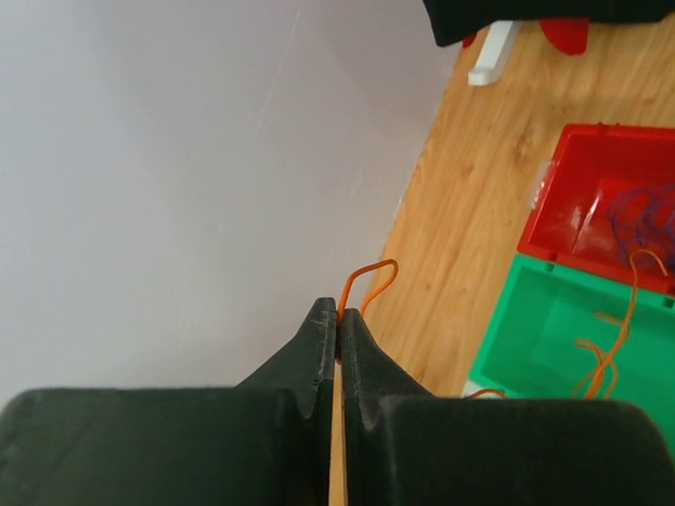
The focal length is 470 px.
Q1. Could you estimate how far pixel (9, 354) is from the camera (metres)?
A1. 0.424 metres

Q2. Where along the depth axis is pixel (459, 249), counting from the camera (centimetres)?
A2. 55.3 centimetres

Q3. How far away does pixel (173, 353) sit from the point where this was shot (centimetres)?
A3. 51.8 centimetres

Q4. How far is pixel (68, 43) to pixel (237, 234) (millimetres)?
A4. 232 millimetres

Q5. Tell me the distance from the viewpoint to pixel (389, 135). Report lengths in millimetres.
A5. 602 millimetres

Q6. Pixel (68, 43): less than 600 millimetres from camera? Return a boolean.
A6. true

